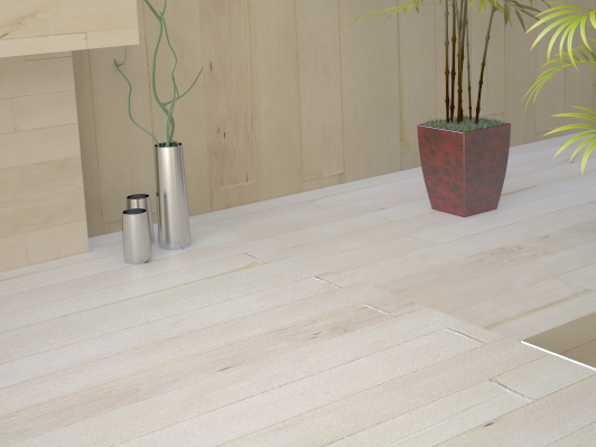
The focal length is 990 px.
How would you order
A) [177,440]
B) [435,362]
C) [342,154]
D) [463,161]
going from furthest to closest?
[342,154], [463,161], [435,362], [177,440]

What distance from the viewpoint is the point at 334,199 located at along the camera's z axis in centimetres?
323

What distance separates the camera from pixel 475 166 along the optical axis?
2.91 meters

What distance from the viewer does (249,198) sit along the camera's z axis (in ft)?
10.6

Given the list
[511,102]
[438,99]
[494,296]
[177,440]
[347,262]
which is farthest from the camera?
[511,102]

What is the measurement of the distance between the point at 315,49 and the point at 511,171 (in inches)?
33.0

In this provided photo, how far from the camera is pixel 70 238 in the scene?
2.74 m

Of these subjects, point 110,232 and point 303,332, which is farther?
point 110,232

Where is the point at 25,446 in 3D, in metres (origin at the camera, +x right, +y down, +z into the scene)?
(-0.46, 0.37, 1.71)

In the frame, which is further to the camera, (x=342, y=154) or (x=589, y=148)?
(x=342, y=154)

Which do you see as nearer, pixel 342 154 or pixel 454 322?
pixel 454 322

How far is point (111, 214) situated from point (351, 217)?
0.71 meters

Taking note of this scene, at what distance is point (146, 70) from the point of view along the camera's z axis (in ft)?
9.58

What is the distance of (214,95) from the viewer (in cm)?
307

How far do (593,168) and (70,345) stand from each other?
6.91 ft

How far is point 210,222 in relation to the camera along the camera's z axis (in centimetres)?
303

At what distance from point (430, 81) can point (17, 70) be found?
1606mm

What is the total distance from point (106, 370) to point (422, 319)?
0.68 meters

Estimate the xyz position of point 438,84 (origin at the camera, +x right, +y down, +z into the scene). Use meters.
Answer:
(0.52, -0.51, 3.63)

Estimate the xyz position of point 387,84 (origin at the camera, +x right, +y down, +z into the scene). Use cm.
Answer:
(32, -49, 348)

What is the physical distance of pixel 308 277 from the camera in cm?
249

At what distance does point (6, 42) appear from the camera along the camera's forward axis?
2125 millimetres

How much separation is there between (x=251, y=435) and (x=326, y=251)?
40.7 inches
